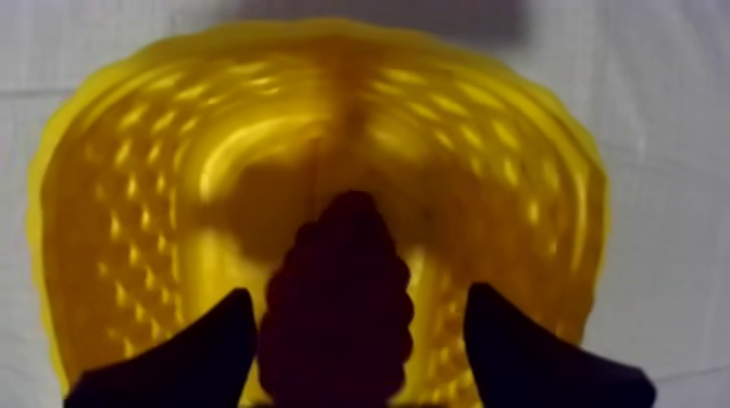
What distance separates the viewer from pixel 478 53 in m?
0.204

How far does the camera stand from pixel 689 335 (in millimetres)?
258

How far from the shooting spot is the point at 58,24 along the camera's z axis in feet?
0.576

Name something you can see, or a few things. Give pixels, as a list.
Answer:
- basket floor (163, 217)
- grapes (338, 305)

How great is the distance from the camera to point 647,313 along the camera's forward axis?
9.72 inches

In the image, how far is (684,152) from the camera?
0.226 metres

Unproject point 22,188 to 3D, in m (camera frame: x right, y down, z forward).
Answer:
(-0.217, -0.011, 0.192)

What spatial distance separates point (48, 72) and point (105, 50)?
0.044 meters

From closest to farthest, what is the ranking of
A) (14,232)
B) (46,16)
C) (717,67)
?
(46,16) → (14,232) → (717,67)

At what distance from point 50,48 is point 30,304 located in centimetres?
16.4

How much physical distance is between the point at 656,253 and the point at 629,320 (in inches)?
1.97

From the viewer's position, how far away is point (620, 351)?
9.86 inches

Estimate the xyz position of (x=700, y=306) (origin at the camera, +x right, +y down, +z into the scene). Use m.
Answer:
(0.254, 0.079, 0.253)

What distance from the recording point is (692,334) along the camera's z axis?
0.258m

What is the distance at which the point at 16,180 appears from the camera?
0.624ft

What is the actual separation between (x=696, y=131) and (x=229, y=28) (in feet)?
0.972

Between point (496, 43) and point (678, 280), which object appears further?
point (678, 280)

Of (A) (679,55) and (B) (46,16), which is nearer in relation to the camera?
(B) (46,16)
